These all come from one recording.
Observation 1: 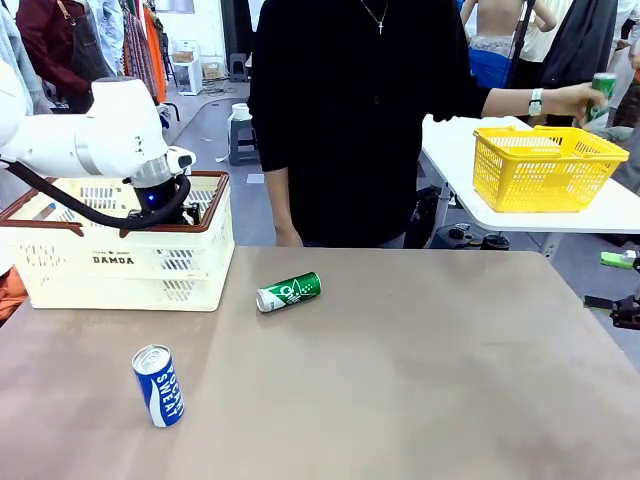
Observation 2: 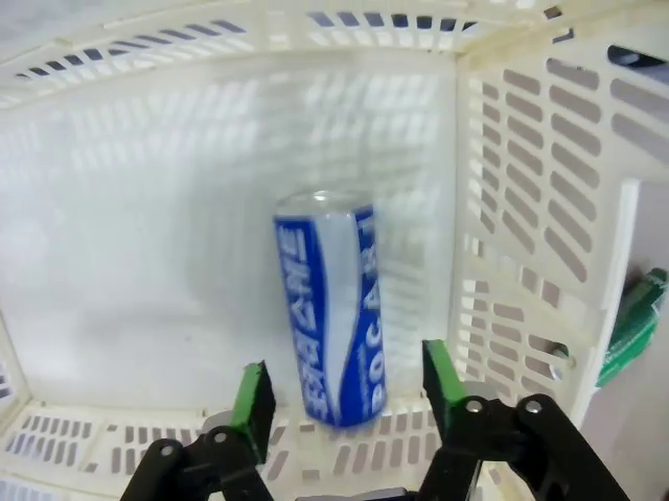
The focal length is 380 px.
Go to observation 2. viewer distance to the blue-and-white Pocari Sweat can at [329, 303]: 18.8 cm
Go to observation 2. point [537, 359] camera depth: 15.4 cm
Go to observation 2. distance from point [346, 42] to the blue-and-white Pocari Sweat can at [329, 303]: 13.7 cm
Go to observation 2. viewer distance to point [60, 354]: 23.2 cm
